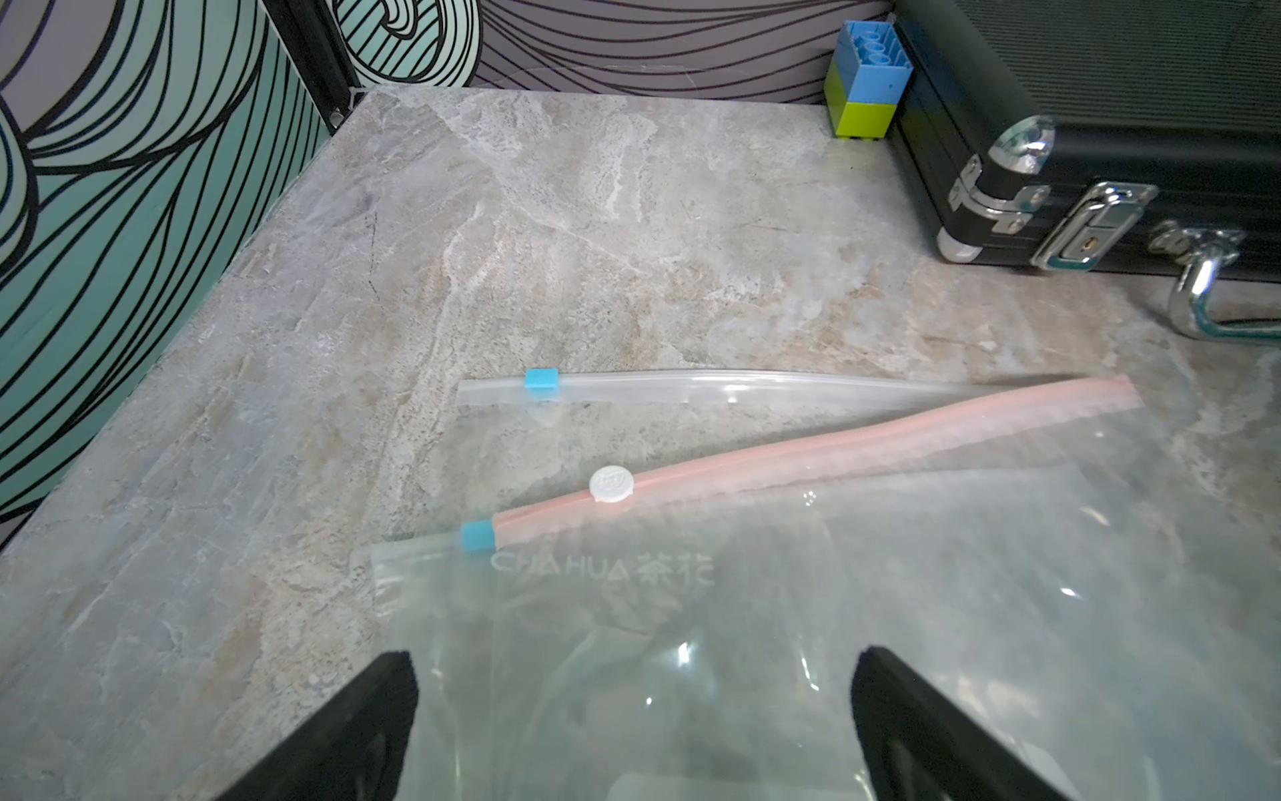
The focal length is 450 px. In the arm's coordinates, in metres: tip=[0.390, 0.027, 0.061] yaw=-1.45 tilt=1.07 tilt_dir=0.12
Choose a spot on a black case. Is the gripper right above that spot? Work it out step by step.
Black case: pixel (1149, 81)
Going straight down, the gripper lands at: (635, 688)
Offset right in the image ≈ 0.253 m
Offset up in the image ≈ 0.231 m
Image right, in the arm's axes = (cos(yaw), sin(yaw)) = (cos(-1.45), sin(-1.45)) = (0.121, -0.993)
Image up, in the arm's axes = (-sin(yaw), cos(yaw)) = (0.993, 0.121)
Move = offset right * image right + offset up * image up = 0.253 * (0.121, -0.993) + 0.231 * (0.993, 0.121) = (0.260, -0.223) m
New position = tip + move = (0.390, 0.027) + (0.260, -0.223) = (0.650, -0.196) m
Length of the move = sqrt(0.260^2 + (-0.223)^2) = 0.343 m
Lined up (within 0.02 m)? 0.343 >= 0.02, so no
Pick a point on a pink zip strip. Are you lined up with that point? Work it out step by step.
Pink zip strip: pixel (851, 452)
Going straight down, the gripper lands at: (635, 688)
Offset right in the image ≈ 0.091 m
Offset up in the image ≈ 0.079 m
Image right, in the arm's axes = (cos(yaw), sin(yaw)) = (cos(-1.45), sin(-1.45)) = (0.121, -0.993)
Image up, in the arm's axes = (-sin(yaw), cos(yaw)) = (0.993, 0.121)
Move = offset right * image right + offset up * image up = 0.091 * (0.121, -0.993) + 0.079 * (0.993, 0.121) = (0.089, -0.081) m
New position = tip + move = (0.390, 0.027) + (0.089, -0.081) = (0.479, -0.054) m
Length of the move = sqrt(0.089^2 + (-0.081)^2) = 0.120 m
Lined up (within 0.02 m)? 0.120 >= 0.02, so no
